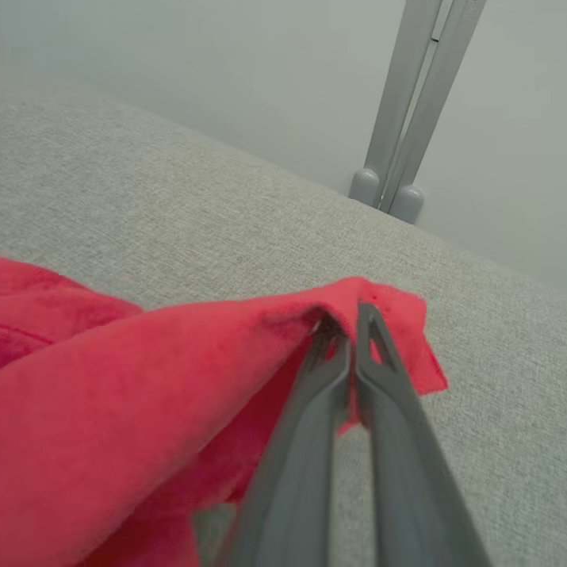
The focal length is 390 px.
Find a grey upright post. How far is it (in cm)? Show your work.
Pixel: (402, 100)
Opposite edges: (383, 89), (443, 108)
Size in the image = √((443 - 383)² + (108 - 89)²) = 63 px
Real size ≈ 7.8 cm
Depth = focal length × real size / size in the image = 390 × 7.8 / 63 = 48.3 cm
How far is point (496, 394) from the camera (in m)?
0.189
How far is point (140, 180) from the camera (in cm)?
24.4
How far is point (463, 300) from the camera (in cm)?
23.6
